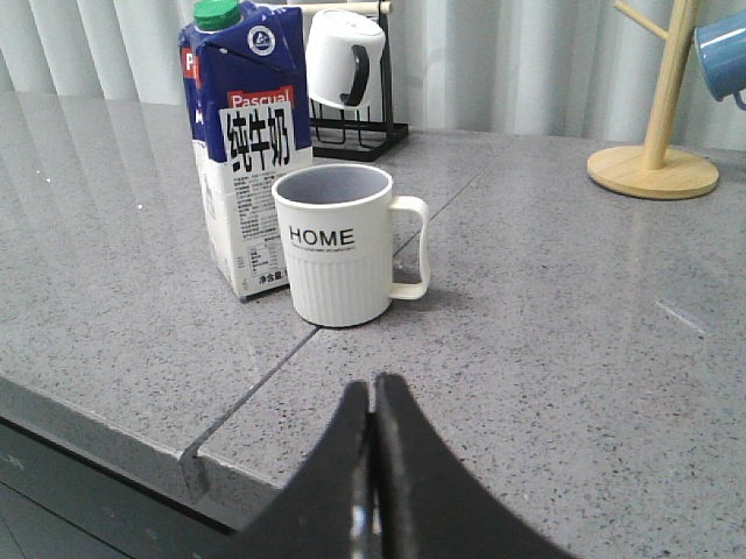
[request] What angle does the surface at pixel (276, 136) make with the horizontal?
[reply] 90 degrees
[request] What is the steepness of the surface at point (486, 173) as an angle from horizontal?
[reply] 0 degrees
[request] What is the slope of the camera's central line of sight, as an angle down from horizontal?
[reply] 30 degrees
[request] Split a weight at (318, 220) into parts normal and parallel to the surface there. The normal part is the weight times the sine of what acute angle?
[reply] 1 degree
